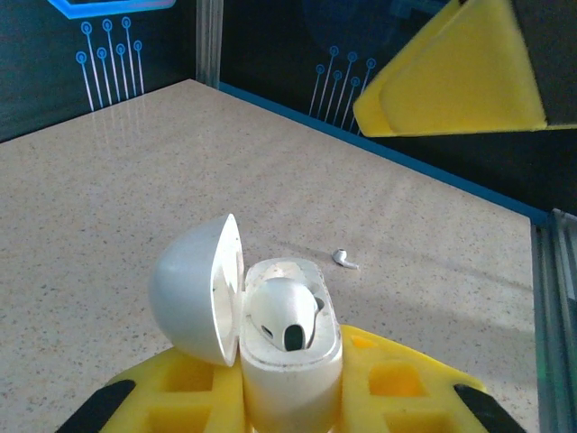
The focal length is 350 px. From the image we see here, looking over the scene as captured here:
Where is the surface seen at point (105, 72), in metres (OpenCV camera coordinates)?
(-0.304, -0.239, 0.580)

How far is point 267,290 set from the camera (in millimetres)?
71

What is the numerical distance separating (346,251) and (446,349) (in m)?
0.15

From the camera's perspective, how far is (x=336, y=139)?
0.66 metres

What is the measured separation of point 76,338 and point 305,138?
47.1 centimetres

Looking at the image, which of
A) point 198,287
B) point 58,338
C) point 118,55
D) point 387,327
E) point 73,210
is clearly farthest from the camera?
point 118,55

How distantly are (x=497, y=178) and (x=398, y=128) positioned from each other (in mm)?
612

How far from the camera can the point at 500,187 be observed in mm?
620

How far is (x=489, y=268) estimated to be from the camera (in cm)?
45.6

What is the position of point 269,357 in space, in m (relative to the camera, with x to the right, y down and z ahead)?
(-0.003, 0.025, 0.062)

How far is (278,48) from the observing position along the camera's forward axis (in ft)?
2.27

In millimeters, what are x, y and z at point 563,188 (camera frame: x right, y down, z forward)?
(455, -46, 573)

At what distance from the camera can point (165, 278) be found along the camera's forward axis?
6.5 centimetres

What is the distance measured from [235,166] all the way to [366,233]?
0.22 metres

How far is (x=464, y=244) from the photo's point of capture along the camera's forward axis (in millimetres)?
484

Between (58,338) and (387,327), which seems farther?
(387,327)

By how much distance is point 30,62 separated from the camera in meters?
0.47

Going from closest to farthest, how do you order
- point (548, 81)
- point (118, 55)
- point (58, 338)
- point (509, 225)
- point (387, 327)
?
point (548, 81) → point (58, 338) → point (387, 327) → point (509, 225) → point (118, 55)

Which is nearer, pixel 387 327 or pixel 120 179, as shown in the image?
pixel 387 327

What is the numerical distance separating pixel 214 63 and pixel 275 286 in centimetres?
78.7

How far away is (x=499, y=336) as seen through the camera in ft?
1.23
